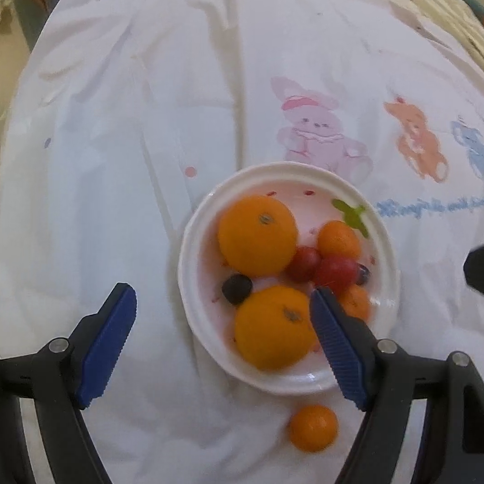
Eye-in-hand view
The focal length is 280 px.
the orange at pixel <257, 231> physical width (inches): 2.3
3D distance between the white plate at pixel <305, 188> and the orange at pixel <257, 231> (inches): 3.6
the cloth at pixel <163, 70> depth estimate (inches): 11.4
